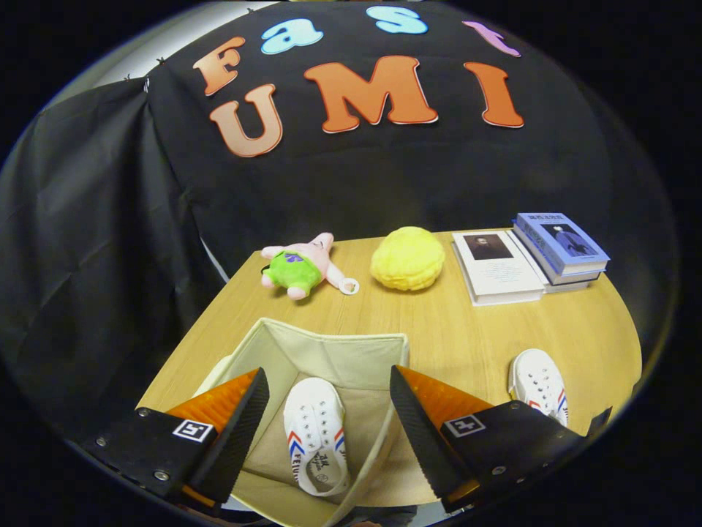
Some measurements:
Operator: Is distance camera to the spot at (507, 307) smaller than 30 inches? True or false?
Robot: true
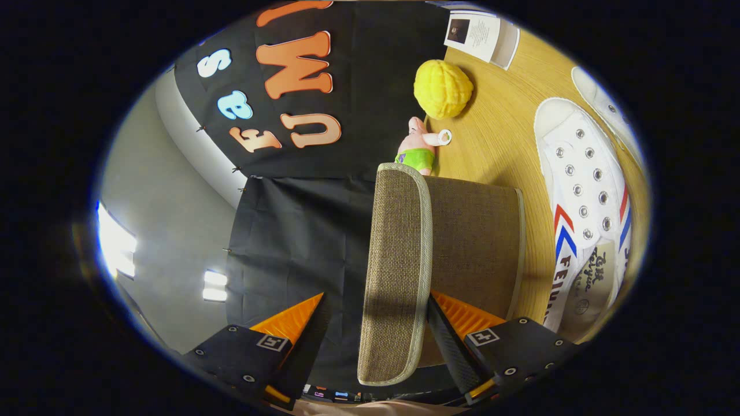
Operator: Is distance camera to the spot at (215, 241) smaller than 120 inches? True or false?
Robot: true
